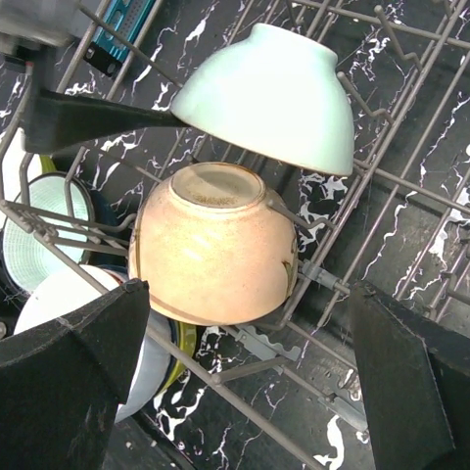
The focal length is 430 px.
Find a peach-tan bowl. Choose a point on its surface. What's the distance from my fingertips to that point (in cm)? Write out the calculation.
Where the fingertips would meet: pixel (245, 289), depth ≈ 14.9 cm
Peach-tan bowl: pixel (213, 242), depth ≈ 23.7 cm
Ahead = object depth − fingertip depth = 23.7 − 14.9 = 8.8 cm
Right of the fingertips ≈ -2.2 cm
Down from the fingertips ≈ -1.6 cm
Distance = √(ahead² + right² + down²) = √(8.8² + (-2.2)² + (-1.6)²) = 9.2 cm
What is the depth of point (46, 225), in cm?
29.1
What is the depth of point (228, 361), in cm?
37.9
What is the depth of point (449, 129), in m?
0.334
